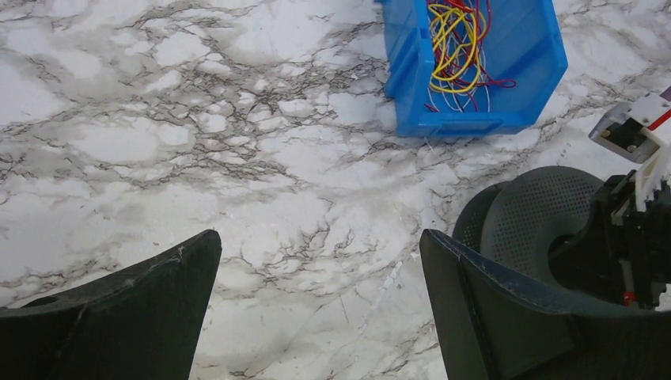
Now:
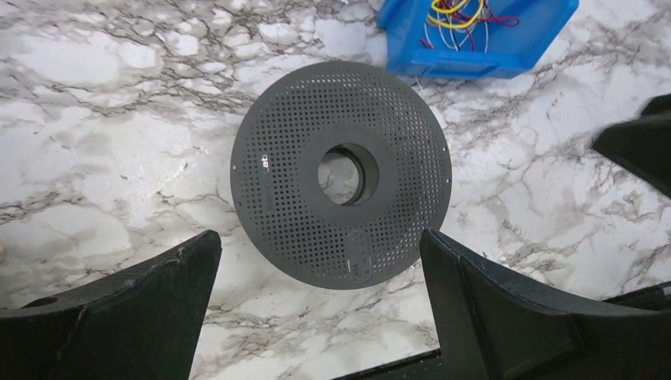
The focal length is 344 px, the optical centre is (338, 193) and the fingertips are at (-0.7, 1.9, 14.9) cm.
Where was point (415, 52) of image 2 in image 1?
[421, 116]
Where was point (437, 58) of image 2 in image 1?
[443, 119]
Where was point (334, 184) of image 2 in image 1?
[353, 242]
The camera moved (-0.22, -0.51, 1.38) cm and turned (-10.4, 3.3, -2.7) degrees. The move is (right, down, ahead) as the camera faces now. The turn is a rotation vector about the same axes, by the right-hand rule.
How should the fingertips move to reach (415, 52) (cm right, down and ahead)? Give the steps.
Match in image 1: (421, 116)
Lens distortion: small
With the camera's turn undone = (421, 116) rotated by (10.4, -3.3, 2.7) degrees = (410, 52)
Shift in x = 410 − 415 = -5 px, too small to triangulate
Depth ≈ 32.7 cm
Right of the camera = (x − centre x) × depth / focal length = (415 − 338) × 32.7 / 344 = 7.3 cm
Down from the camera = (y − centre y) × depth / focal length = (52 − 193) × 32.7 / 344 = -13.4 cm
From the fingertips = (right, down, depth) − fingertips = (7.3, -13.4, 32.7) − (-0.7, 1.9, 14.9) = (8.0, -15.3, 17.8) cm
Would closing now pinch that exact spot? no
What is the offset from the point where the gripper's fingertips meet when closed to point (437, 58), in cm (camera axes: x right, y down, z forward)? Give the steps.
Match in image 1: (443, 119)
Lens distortion: small
With the camera's turn undone = (443, 119) rotated by (10.4, -3.3, 2.7) degrees = (432, 57)
Shift in x = 432 − 437 = -5 px, too small to triangulate
Depth ≈ 33.3 cm
Right of the camera ≈ 9.7 cm
Down from the camera ≈ -13.2 cm
From the fingertips = (right, down, depth) − fingertips = (9.7, -13.2, 33.3) − (-0.7, 1.9, 14.9) = (10.4, -15.1, 18.4) cm
Would closing now pinch that exact spot? no
